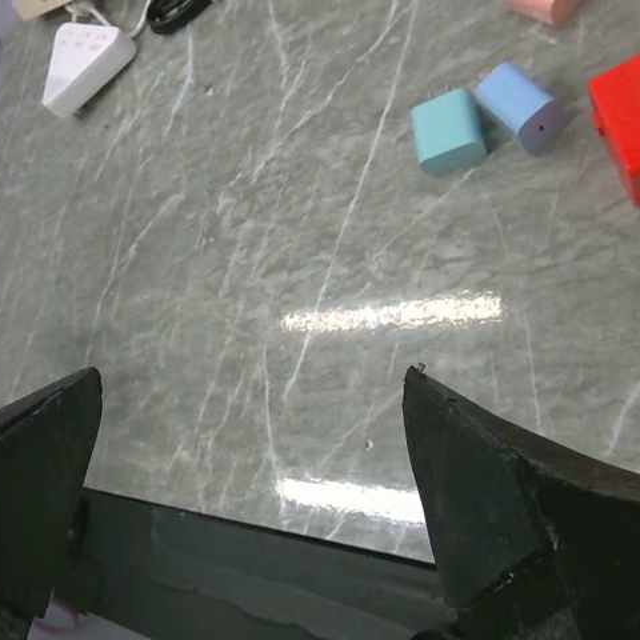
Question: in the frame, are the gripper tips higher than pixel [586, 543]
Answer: Yes

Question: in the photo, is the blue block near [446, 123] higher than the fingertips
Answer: Yes

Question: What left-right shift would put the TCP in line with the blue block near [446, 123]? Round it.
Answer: Right 12 centimeters

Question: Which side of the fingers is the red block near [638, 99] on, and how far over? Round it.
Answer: Right 19 centimeters

